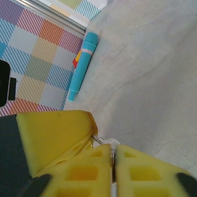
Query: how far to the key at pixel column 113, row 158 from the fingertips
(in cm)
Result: 1.2
